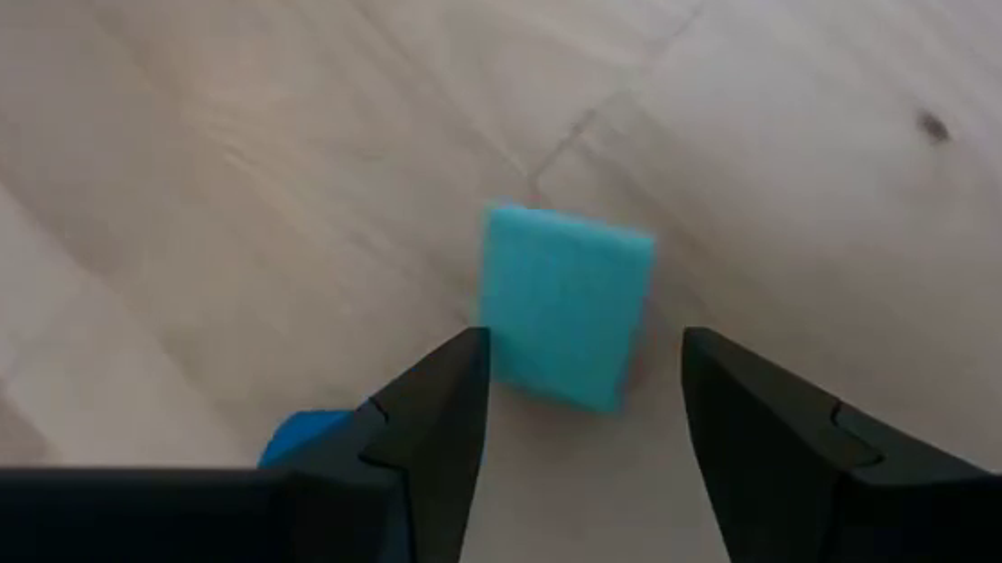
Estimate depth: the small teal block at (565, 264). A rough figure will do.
11 centimeters
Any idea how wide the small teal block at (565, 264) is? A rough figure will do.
3 centimeters
